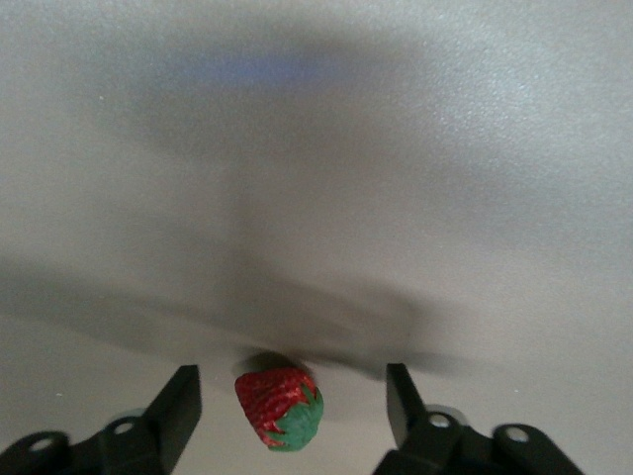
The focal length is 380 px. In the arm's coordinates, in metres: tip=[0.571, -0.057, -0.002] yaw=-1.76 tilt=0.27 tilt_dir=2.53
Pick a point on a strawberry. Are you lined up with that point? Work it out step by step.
Strawberry: at (280, 398)
Where the gripper would land: (293, 378)
Offset right in the image ≈ -0.003 m
Offset up in the image ≈ 0.004 m
Image right, in the arm's axes = (cos(yaw), sin(yaw)) = (cos(-1.76), sin(-1.76)) = (-0.188, -0.982)
Image up, in the arm's axes = (-sin(yaw), cos(yaw)) = (0.982, -0.188)
Move = offset right * image right + offset up * image up = -0.003 * (-0.188, -0.982) + 0.004 * (0.982, -0.188) = (0.004, 0.002) m
Target = tip + move = (0.571, -0.057) + (0.004, 0.002) = (0.575, -0.055) m
Distance to move = sqrt(0.004^2 + 0.002^2) = 0.004 m
Lined up (within 0.02 m)? 0.004 < 0.02, so yes
